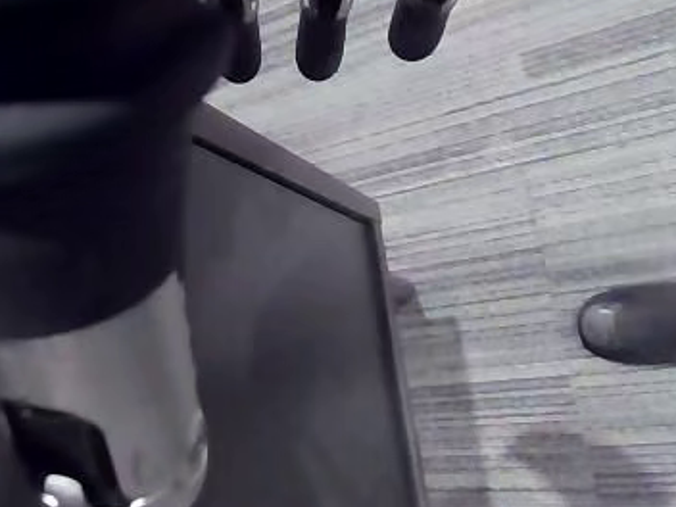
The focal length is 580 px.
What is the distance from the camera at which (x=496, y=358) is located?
59.3 cm

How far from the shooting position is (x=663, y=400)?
548 millimetres

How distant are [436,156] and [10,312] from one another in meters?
0.607

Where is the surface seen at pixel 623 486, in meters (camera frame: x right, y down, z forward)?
(0.236, 0.195, 0.550)

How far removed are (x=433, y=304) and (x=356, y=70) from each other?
28.3 cm

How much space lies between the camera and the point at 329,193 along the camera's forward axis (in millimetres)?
321

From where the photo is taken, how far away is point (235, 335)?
22.6cm

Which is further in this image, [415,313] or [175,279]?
[415,313]

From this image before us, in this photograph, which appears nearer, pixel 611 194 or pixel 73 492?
pixel 73 492

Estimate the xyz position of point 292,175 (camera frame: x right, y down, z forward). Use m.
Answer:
(-0.023, -0.039, 0.288)

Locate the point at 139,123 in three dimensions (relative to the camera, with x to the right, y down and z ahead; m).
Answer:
(-0.019, -0.012, 0.052)

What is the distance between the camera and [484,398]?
1.946 feet

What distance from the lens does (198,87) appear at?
0.061m

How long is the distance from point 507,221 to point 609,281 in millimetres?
100

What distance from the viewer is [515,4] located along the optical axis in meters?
0.629

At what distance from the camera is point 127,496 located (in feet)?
0.276

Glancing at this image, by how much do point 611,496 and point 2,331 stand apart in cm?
59.4

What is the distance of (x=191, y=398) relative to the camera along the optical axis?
0.281 feet

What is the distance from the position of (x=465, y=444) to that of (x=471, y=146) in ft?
0.967

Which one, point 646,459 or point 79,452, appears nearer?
point 79,452
